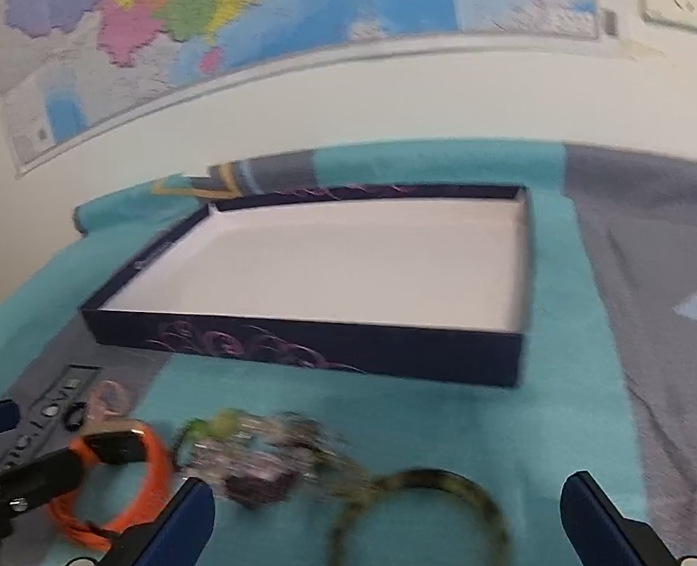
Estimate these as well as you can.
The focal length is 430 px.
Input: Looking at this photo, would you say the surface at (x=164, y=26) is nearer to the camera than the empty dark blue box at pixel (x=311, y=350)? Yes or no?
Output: No.
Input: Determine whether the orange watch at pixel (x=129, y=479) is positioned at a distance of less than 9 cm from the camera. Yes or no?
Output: No.
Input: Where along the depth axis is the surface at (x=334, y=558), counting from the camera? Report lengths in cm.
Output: 12.3 cm.
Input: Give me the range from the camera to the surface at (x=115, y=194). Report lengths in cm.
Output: 56.5 cm.
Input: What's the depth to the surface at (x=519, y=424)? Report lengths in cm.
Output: 15.8 cm.
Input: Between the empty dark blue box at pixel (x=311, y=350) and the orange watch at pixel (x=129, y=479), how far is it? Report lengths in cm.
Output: 11.1 cm.
